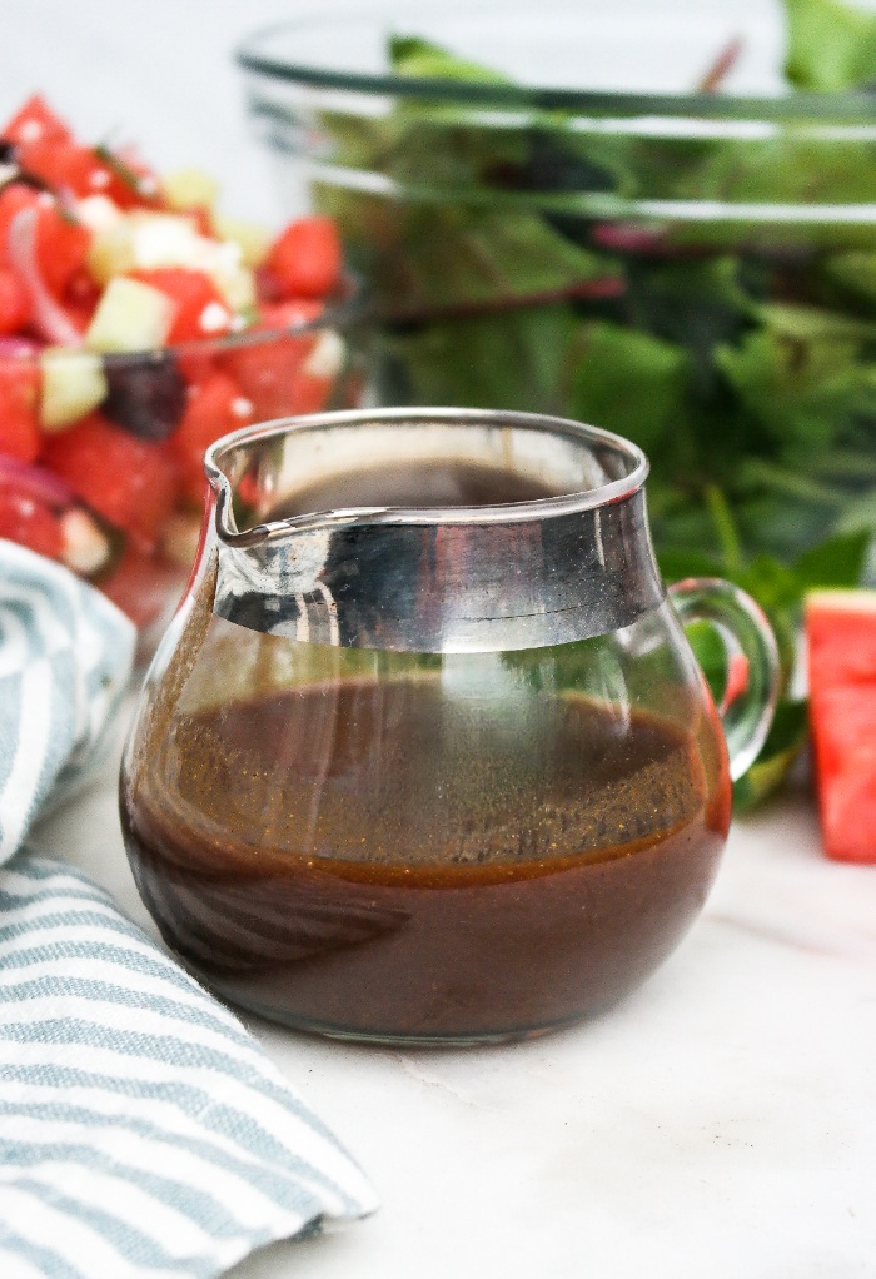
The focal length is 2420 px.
Could you figure out which of the brown liquid at (x=424, y=855) and the glass handle loop at (x=741, y=662) is farther away?
the glass handle loop
Could you figure out which of the glass pitcher at (x=432, y=727) and the diced watermelon cube at (x=118, y=476) is farther away?
the diced watermelon cube
Could you figure out which of pixel (x=580, y=376) and pixel (x=471, y=741) is farther away?
pixel (x=580, y=376)
Could you figure out which of pixel (x=313, y=849) and pixel (x=351, y=182) is farther away?
pixel (x=351, y=182)
